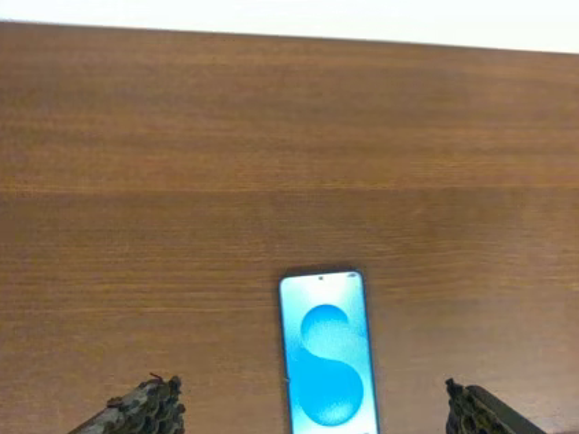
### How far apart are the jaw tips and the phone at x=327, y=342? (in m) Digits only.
0.292

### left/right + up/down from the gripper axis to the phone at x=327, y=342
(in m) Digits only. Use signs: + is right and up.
[0.003, -0.169]

